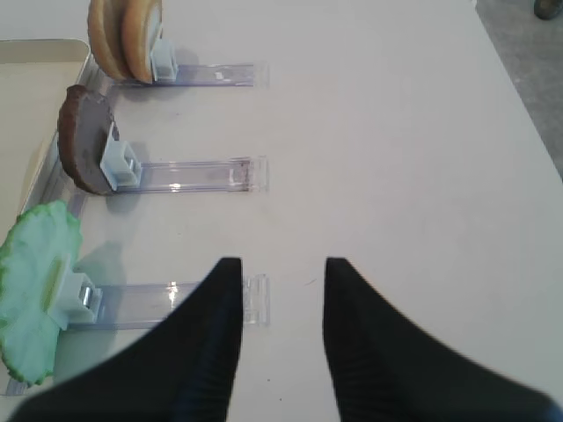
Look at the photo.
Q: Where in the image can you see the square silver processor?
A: I can't find the square silver processor in this picture.
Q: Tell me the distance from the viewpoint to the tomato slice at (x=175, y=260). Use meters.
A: I can't tell, because I don't see any tomato slice.
Q: Distance of the surface at (x=10, y=394) from camera < 0.19 meters?
A: No.
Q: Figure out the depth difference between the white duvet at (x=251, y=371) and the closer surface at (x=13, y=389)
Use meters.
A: This photo doesn't show any white duvet.
Q: What's the distance to the bench at (x=396, y=157) from the camera position in meters?
A: ~0.395 meters.
